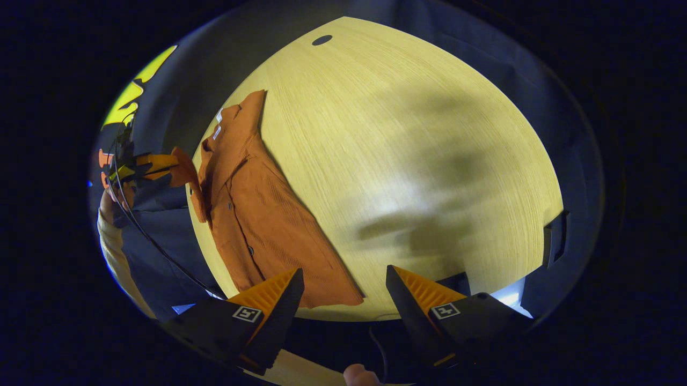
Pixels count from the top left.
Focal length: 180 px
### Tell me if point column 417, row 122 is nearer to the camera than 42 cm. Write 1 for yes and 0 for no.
1

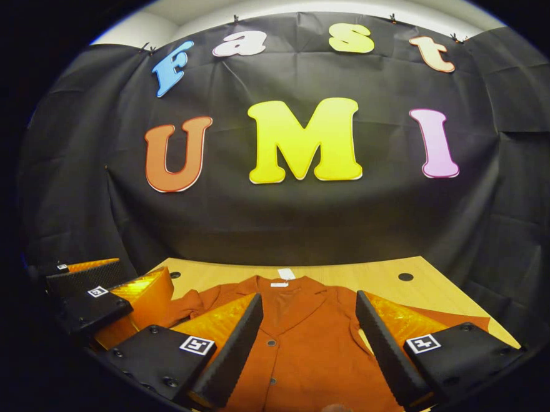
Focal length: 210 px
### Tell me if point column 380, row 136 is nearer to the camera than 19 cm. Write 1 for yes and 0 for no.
0

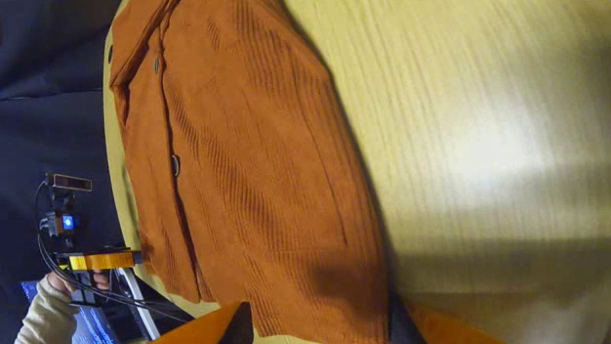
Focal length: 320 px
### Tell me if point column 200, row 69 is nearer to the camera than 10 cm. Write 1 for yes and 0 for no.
0

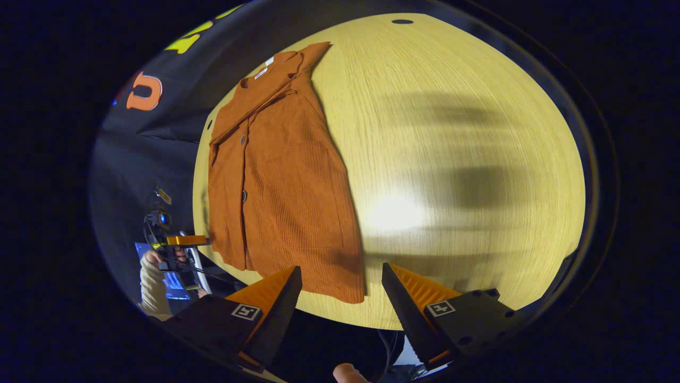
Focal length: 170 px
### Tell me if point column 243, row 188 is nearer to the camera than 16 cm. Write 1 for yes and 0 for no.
0

